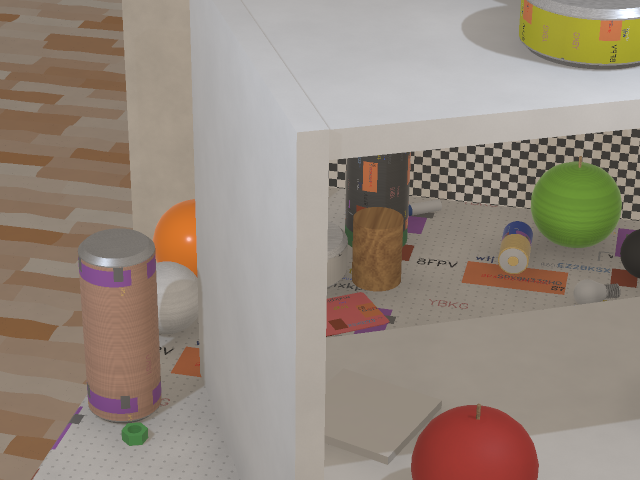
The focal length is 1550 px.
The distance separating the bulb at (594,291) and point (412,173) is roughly 0.49 m.
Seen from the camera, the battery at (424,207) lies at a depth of 1.41 m.
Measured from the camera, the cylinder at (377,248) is 1.27 m away.
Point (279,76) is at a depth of 0.85 m.
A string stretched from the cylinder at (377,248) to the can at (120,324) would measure 0.28 m.
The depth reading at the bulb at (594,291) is 1.25 m.
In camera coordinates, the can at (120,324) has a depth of 1.07 m.
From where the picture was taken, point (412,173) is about 1.71 m away.
